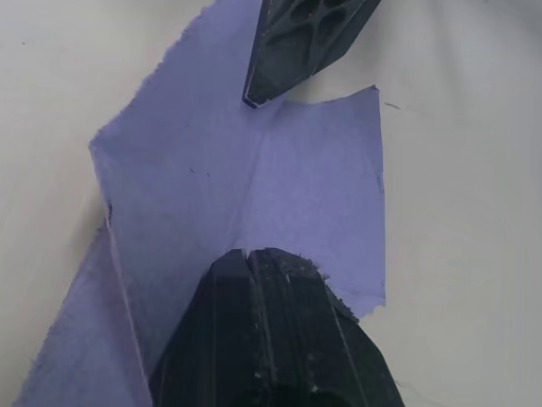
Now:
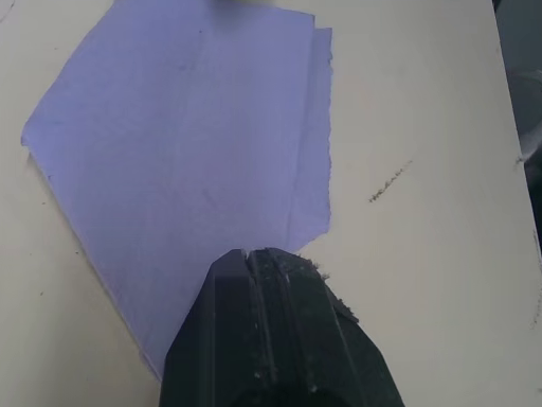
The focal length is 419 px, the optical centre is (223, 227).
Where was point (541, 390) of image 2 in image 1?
out of view
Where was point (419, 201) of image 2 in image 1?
out of view
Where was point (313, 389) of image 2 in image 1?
on the gripper
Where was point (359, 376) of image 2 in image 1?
on the gripper
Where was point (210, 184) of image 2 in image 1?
hidden
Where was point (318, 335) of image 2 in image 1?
on the gripper
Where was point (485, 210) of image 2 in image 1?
out of view
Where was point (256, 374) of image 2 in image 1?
on the gripper
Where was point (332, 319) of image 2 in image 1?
on the gripper
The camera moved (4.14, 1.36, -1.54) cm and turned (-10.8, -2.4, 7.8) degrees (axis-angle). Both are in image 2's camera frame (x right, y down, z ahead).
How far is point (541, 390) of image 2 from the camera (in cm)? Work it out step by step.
In image 1: out of view, so can't triangulate
Depth ≈ 9.9 cm
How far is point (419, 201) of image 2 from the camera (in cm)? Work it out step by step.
In image 1: out of view, so can't triangulate
Depth ≈ 11.8 cm
